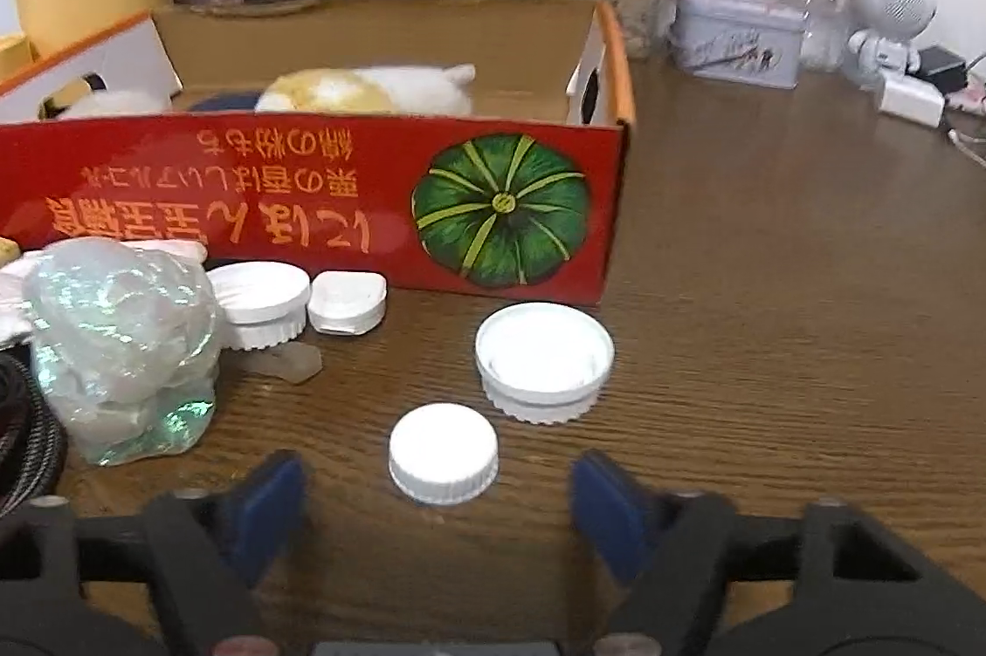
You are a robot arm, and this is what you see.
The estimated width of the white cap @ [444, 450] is 1.1 inches.
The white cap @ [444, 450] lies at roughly 6.8 inches from the camera.
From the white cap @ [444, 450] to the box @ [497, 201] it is 3.4 inches.
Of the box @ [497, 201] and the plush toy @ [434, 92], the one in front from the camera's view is the box.
